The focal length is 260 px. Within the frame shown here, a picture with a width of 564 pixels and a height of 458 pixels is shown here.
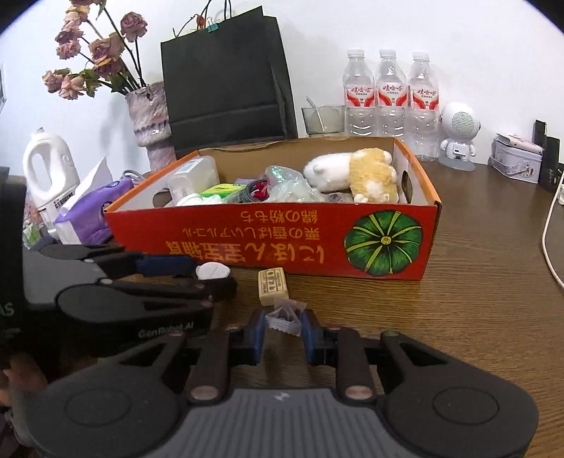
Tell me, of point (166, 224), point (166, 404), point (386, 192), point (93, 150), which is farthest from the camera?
point (93, 150)

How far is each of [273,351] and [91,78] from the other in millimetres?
700

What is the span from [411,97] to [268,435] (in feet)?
1.71

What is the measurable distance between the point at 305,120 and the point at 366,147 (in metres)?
0.19

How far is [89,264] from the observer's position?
0.459ft

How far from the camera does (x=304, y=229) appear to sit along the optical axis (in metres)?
0.19

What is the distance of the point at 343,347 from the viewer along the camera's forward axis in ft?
0.27

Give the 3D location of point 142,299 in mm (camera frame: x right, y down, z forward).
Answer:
(-72, 24, 119)

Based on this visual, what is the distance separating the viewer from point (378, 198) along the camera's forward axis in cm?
26.8

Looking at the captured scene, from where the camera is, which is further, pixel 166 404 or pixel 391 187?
pixel 391 187

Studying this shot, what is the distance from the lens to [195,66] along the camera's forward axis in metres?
0.40

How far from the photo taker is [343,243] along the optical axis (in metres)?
0.19

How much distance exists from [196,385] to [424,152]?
54.1cm

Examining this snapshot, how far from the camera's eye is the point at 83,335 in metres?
0.09

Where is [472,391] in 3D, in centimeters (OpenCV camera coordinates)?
(4.8, 3.5, 4.6)

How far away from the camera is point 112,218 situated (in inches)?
9.34

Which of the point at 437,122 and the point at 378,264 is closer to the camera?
the point at 378,264

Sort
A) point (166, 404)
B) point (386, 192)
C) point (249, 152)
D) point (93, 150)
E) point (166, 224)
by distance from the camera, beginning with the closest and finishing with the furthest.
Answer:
point (166, 404) < point (166, 224) < point (386, 192) < point (249, 152) < point (93, 150)

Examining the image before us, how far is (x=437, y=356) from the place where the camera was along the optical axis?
0.07m

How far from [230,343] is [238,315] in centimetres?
10.7

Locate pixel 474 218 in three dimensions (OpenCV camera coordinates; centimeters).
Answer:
(23.5, -4.3, 25.7)

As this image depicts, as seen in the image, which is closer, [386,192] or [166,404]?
[166,404]

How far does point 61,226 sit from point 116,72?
0.37 m
